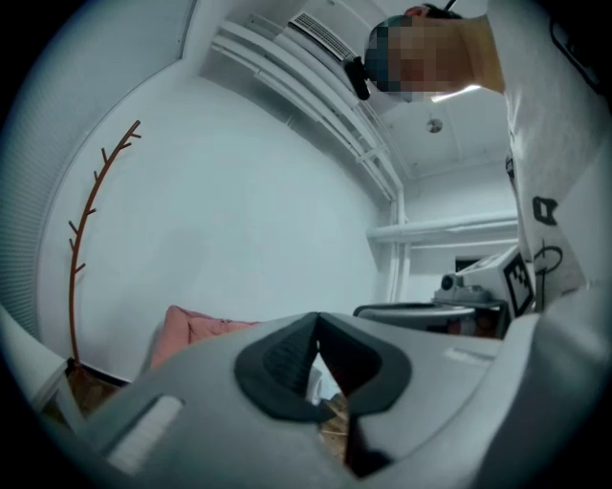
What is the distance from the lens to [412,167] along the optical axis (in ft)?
6.43

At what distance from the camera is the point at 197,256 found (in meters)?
0.77

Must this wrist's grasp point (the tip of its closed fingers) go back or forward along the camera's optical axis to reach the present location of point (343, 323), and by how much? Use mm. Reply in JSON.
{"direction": "back", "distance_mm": 24}

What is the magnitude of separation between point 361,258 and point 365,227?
45.7 centimetres

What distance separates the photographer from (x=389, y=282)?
5.957 feet

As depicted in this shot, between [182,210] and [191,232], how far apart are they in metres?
0.16

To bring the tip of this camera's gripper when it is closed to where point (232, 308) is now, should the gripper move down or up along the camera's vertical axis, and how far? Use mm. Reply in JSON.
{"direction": "down", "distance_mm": 412}

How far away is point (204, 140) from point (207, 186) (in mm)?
385

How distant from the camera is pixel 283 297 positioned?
113.7 centimetres

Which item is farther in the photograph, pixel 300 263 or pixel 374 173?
pixel 374 173

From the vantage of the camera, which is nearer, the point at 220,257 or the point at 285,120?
the point at 220,257

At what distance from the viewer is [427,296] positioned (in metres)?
1.52

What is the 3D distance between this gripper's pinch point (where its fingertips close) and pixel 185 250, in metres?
1.01

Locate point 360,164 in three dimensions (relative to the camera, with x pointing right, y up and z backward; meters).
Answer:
(0.763, 1.255, -2.078)

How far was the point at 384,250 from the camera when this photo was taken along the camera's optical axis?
2.23 meters

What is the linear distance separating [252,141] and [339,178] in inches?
43.07

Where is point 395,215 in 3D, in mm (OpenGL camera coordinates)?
(1240, 411, -1957)

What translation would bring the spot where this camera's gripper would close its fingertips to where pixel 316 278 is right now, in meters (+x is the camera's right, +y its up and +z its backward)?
(0.028, -0.294, -1.261)

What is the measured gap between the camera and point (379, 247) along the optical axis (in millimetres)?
2251

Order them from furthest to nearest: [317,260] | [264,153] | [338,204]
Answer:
[338,204], [317,260], [264,153]

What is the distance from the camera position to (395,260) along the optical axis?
1.87 metres

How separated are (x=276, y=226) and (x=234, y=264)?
0.43m

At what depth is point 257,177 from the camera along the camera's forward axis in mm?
1057

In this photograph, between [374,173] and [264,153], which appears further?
[374,173]

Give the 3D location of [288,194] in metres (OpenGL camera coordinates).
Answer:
(-0.213, 0.432, -1.230)

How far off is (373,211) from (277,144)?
5.626ft

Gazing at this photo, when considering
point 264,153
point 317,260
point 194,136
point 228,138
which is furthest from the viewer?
point 317,260
